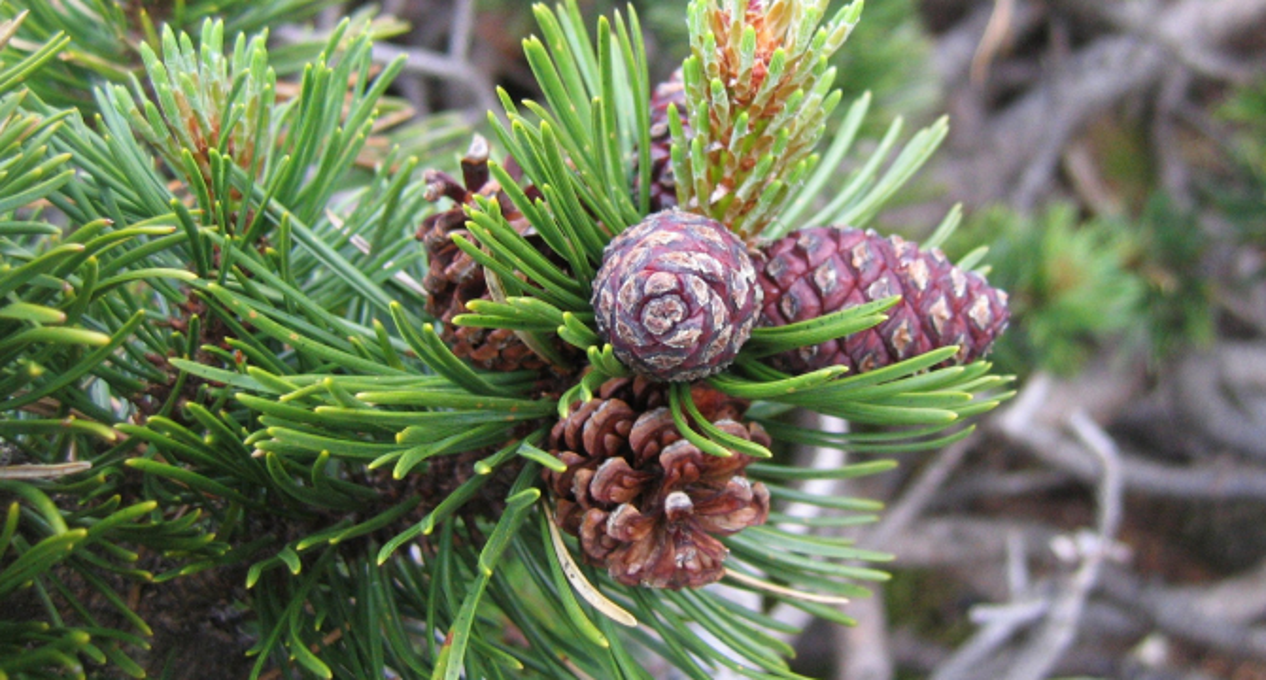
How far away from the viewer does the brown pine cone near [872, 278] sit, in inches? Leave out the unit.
6.7
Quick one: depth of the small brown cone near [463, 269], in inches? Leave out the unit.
6.6
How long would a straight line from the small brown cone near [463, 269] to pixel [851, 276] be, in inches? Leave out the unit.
2.1
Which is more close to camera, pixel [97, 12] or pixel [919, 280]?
pixel [919, 280]
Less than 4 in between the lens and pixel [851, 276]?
no
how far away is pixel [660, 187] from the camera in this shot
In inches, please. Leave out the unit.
6.9
